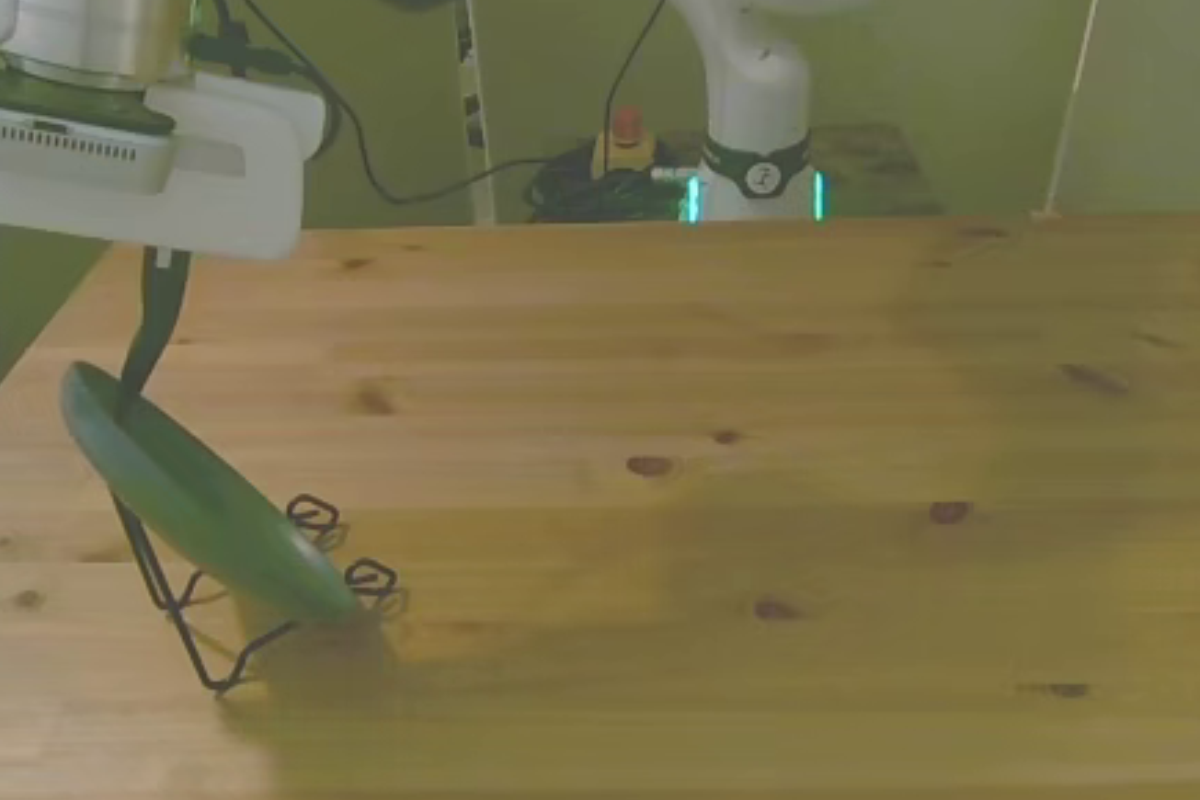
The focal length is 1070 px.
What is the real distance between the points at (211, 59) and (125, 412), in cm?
17.5
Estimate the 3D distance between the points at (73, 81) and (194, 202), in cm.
6.9
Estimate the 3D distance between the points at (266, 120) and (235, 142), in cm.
1.7
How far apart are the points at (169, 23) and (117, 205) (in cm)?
8.6
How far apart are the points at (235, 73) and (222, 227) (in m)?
0.069
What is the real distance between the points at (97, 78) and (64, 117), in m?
0.029
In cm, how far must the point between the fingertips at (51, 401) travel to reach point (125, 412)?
3.6
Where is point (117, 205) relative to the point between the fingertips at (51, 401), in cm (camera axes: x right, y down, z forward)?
5.2, -9.0, -4.6
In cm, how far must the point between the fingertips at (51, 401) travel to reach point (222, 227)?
12.7
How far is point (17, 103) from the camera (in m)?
0.446
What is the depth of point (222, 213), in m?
0.483
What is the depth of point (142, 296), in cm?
49.6
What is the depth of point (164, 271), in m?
0.494
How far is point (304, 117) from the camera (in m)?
0.490
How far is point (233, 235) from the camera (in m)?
0.489
